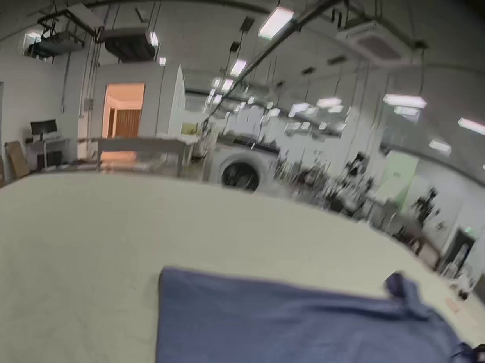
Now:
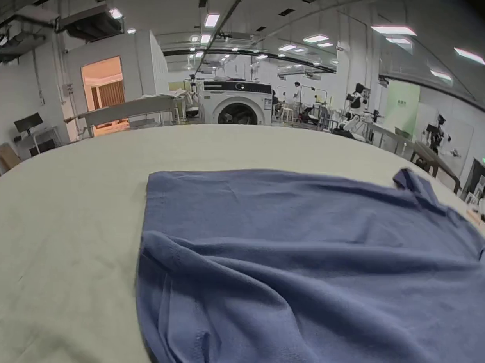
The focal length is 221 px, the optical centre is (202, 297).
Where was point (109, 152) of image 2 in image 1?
[118, 207]
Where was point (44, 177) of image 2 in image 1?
[46, 218]
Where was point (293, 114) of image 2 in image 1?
[290, 175]
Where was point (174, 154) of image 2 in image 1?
[185, 235]
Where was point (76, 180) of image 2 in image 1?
[82, 241]
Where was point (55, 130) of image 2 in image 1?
[66, 142]
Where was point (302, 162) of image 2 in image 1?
[306, 264]
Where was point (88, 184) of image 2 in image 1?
[94, 254]
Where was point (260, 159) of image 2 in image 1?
[268, 258]
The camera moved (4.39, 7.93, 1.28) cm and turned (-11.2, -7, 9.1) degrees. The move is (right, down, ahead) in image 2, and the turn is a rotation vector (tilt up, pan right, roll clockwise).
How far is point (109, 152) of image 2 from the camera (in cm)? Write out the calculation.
In image 1: (118, 207)
Lens distortion: too large to triangulate
Depth ≈ 42.9 cm
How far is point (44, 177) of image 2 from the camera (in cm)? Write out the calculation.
In image 1: (46, 218)
Lens distortion: too large to triangulate
Depth ≈ 37.0 cm
